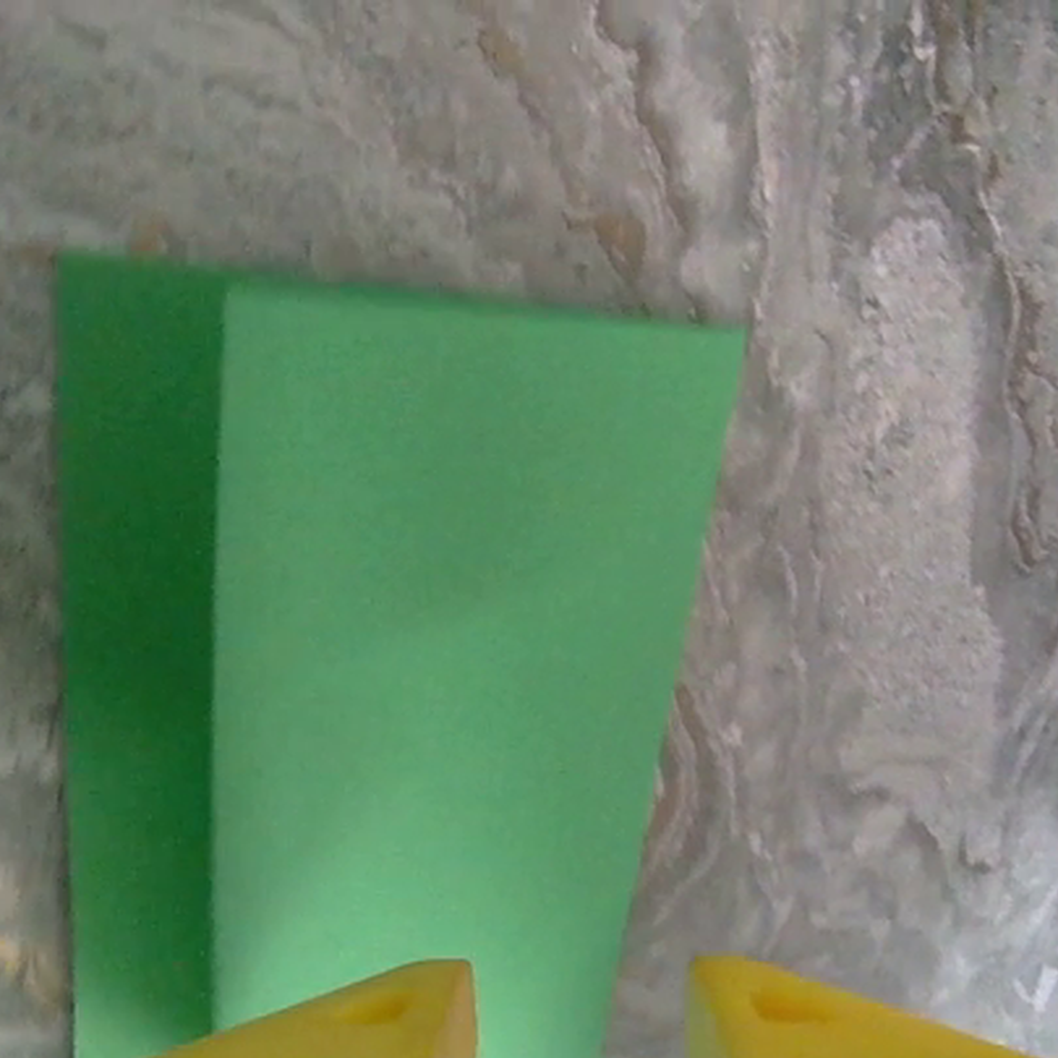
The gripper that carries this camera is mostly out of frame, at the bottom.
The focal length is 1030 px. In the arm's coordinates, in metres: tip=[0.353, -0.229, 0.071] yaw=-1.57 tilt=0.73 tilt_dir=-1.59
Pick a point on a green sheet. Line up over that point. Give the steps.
Green sheet: at (382, 529)
Where the gripper would land: (344, 813)
Error right in the image ≈ 0.008 m
Error up in the image ≈ 0.033 m
Image right, in the arm's axes = (cos(yaw), sin(yaw)) = (cos(-1.57), sin(-1.57)) = (0.001, -1.000)
Image up, in the arm's axes = (-sin(yaw), cos(yaw)) = (1.000, 0.001)
Move = error right * image right + error up * image up = 0.008 * (0.001, -1.000) + 0.033 * (1.000, 0.001) = (0.033, -0.008) m
Goal = tip + move = (0.353, -0.229) + (0.033, -0.008) = (0.386, -0.237) m
Distance to move = sqrt(0.033^2 + (-0.008)^2) = 0.034 m
Lined up already (within 0.02 m)? 0.034 >= 0.02, so no
